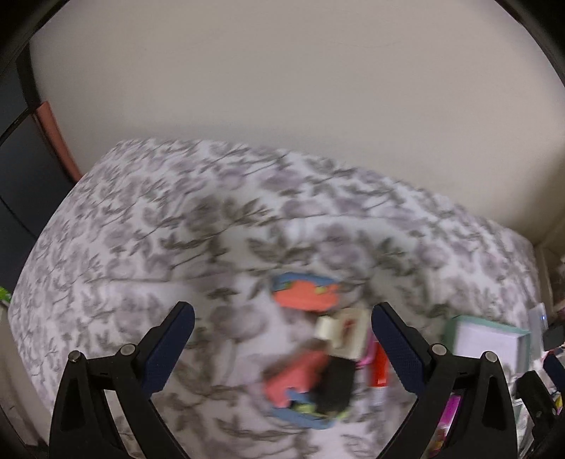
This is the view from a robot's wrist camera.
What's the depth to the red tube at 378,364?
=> It's 18.6 cm away.
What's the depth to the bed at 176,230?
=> It's 30.9 cm away.
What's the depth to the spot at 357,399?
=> It's 18.3 cm away.
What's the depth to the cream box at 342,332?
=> It's 19.9 cm away.
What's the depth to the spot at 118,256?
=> It's 28.3 cm away.
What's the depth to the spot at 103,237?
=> It's 30.5 cm away.
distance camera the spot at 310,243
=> Looks like 28.9 cm.
